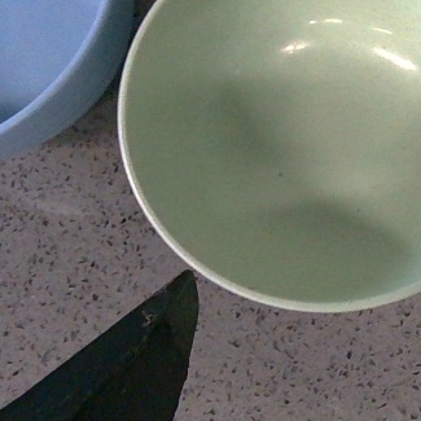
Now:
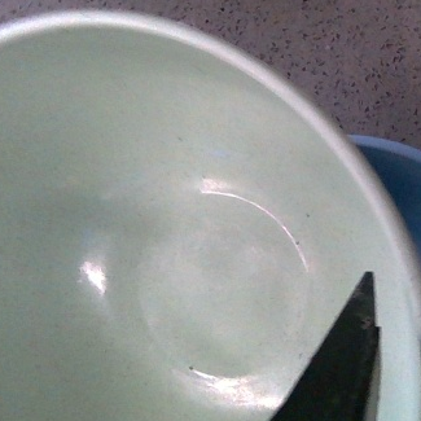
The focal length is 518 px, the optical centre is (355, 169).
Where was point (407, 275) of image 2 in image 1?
moved
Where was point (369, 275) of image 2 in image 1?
on the gripper
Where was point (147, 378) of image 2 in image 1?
out of view
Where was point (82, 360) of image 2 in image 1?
out of view
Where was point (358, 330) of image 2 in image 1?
on the gripper
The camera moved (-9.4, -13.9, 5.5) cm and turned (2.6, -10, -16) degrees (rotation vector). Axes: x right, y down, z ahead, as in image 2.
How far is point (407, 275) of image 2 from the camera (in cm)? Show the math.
Same point in image 1: it moved, so can't triangulate
Estimated depth ≈ 8.8 cm
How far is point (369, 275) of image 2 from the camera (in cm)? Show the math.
Same point in image 1: it moves with the camera, so can't triangulate
Estimated depth ≈ 9.6 cm
